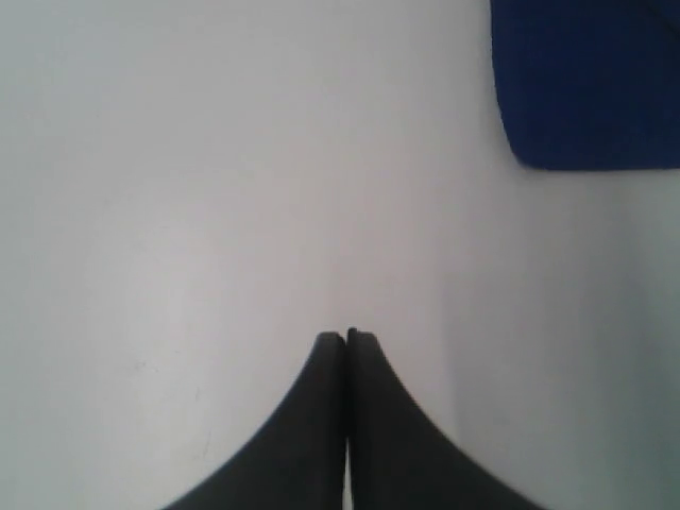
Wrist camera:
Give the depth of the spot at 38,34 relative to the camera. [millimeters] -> approximately 297 mm
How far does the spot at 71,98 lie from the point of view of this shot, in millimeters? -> approximately 289 mm
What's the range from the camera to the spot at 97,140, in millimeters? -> approximately 284 mm
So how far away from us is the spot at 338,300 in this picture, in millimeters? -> approximately 261 mm
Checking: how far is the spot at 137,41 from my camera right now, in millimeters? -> approximately 296 mm
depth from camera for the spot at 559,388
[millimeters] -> approximately 249 mm
